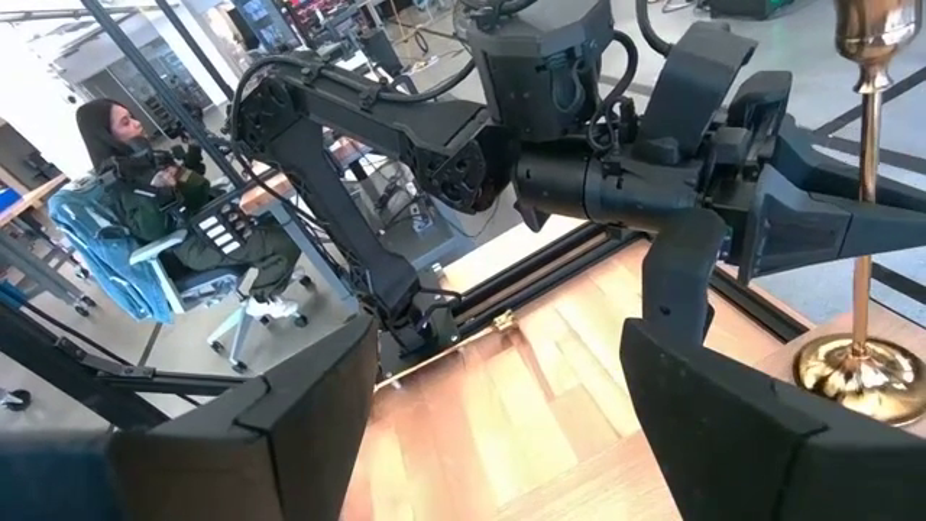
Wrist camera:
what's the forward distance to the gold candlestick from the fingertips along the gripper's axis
13.9 cm
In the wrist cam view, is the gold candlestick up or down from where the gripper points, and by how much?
10.2 cm down
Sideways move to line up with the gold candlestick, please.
22.3 cm to the right
